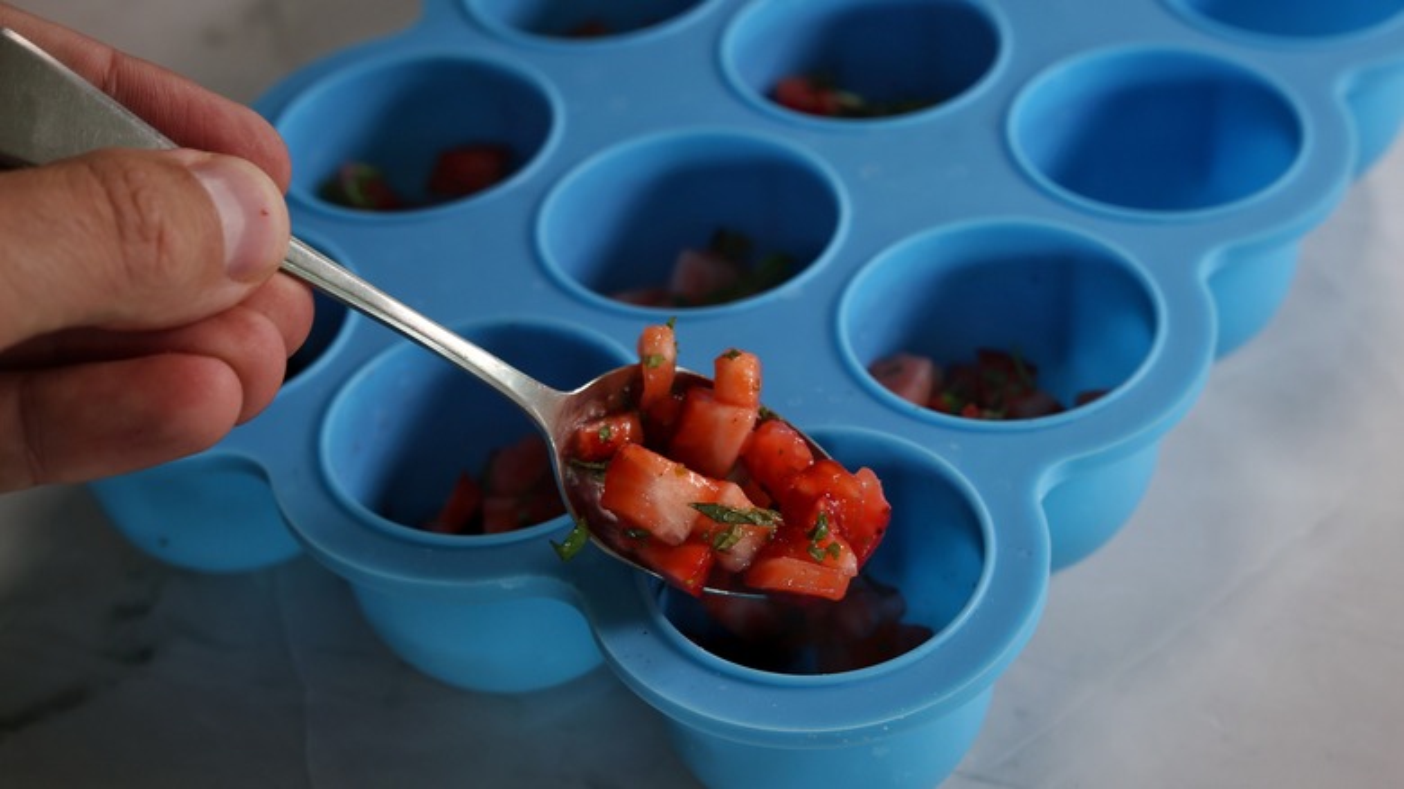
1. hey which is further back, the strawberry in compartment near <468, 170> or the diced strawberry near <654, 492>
the strawberry in compartment
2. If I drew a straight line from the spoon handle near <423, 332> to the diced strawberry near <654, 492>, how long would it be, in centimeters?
4.6 cm
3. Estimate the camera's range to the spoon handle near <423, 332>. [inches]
14.1 in
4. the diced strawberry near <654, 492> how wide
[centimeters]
1.2 cm
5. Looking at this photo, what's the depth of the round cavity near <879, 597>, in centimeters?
38.9 cm
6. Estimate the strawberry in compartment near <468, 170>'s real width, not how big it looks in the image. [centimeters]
1.1 cm
